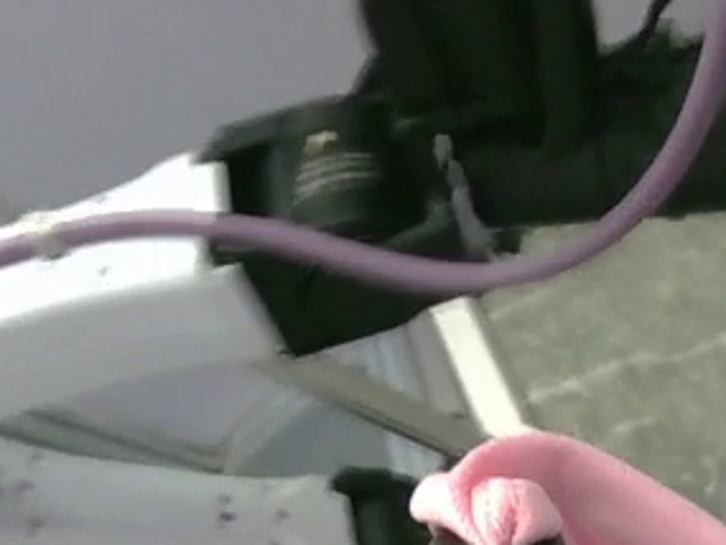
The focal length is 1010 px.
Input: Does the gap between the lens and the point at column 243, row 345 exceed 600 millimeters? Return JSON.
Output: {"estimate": false}
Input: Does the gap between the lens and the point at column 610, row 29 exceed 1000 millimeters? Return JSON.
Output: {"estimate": false}
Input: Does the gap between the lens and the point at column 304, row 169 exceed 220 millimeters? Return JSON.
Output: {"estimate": true}
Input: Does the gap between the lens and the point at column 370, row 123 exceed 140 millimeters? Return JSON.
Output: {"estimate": true}
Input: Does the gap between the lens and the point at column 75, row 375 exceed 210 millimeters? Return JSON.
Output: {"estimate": true}
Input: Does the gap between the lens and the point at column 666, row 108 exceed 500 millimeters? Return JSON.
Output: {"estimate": false}
